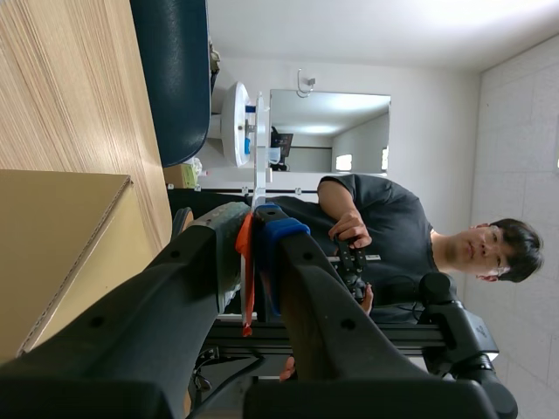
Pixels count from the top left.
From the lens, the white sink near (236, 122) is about 223.3 cm away.
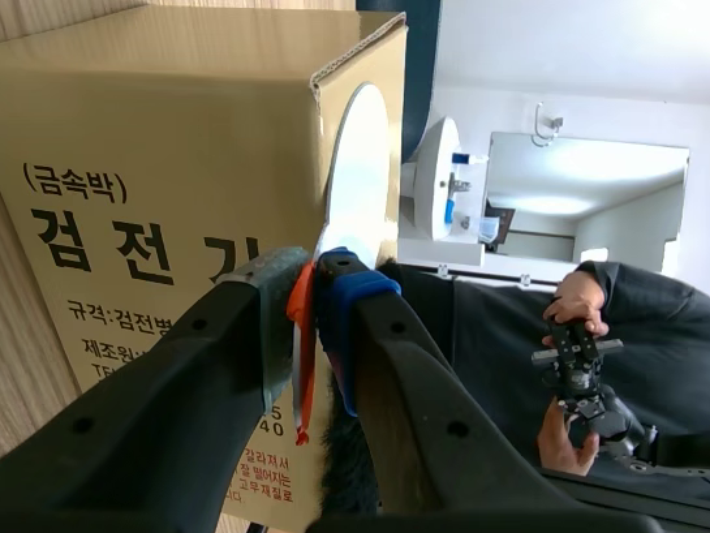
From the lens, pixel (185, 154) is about 12.1 cm away.
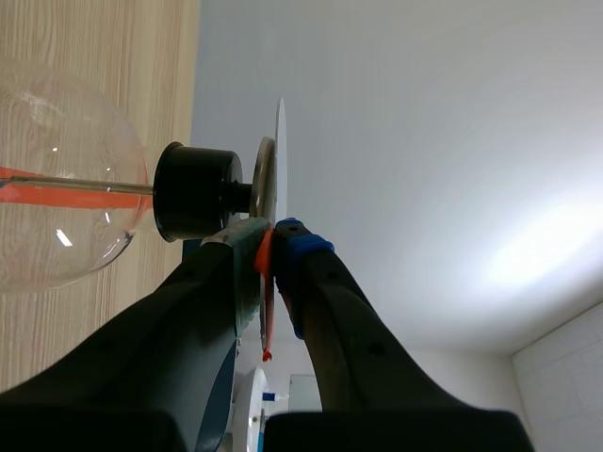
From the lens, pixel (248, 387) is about 215.3 cm away.
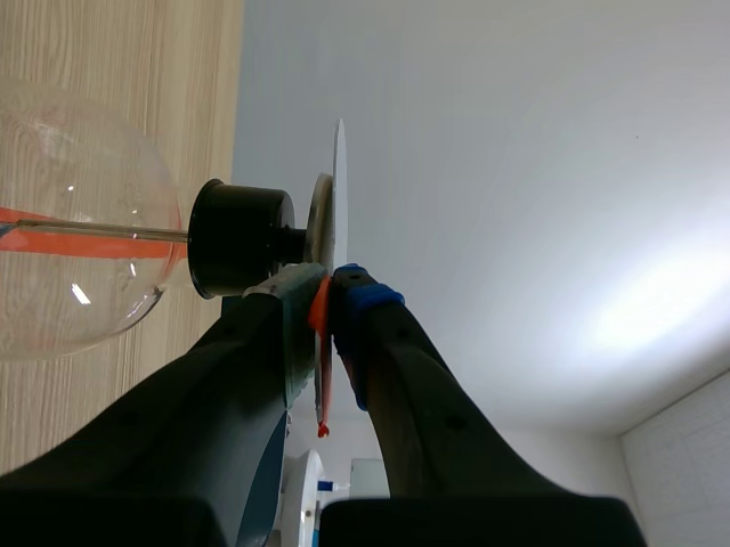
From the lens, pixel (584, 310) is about 166.3 cm away.
